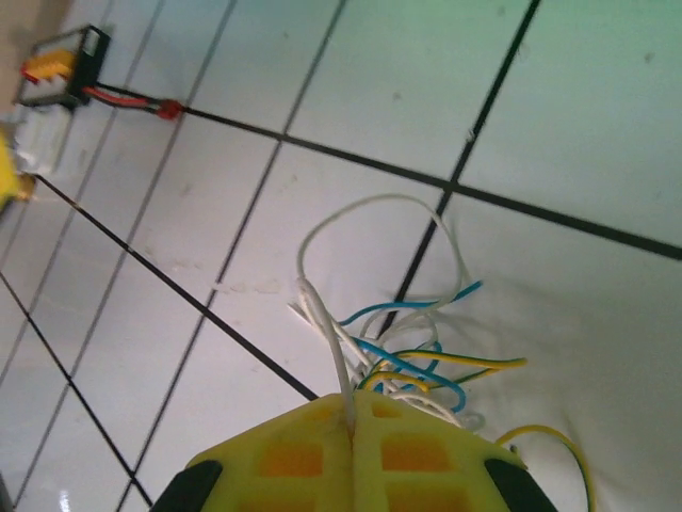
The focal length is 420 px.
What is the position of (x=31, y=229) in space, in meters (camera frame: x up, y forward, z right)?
(0.028, 0.381, -0.283)

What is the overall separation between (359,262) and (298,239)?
3.7 centimetres

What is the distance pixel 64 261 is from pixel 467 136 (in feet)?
1.046

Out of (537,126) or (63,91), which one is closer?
(537,126)

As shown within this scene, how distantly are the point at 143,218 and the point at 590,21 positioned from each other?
26.1 cm

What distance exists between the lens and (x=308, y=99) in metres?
0.214

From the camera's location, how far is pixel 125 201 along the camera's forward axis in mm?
296

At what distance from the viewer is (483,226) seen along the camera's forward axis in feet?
0.492

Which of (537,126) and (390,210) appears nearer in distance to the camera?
(537,126)

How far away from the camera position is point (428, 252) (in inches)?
6.28

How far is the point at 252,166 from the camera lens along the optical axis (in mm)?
227

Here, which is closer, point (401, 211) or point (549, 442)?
point (549, 442)

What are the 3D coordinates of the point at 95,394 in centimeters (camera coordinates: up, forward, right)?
(-8.5, 26.5, -15.6)

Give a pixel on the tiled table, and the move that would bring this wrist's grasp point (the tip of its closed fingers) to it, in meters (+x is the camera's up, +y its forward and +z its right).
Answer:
(213, 160), offset (0.093, 0.155, -0.077)

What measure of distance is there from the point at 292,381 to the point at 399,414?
111 millimetres

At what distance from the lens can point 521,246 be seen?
141 millimetres

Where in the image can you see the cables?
[416,357]

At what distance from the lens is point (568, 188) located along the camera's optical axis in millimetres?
137

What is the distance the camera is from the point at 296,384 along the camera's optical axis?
180 millimetres

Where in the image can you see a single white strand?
(339,368)
